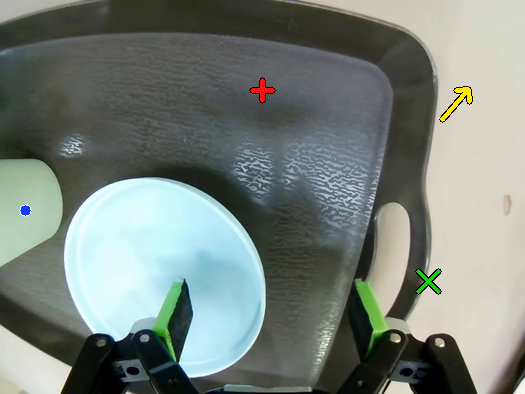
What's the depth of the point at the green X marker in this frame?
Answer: Its depth is about 19.2 cm.
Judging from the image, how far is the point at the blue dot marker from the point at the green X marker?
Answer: ~28.2 cm
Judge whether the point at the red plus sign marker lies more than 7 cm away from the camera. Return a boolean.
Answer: true
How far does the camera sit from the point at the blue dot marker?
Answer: The point at the blue dot marker sits about 14.7 cm away.
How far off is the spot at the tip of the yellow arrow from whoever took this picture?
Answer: 16.5 cm from the camera.
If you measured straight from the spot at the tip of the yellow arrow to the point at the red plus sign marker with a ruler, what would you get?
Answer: Looks like 14.5 cm.
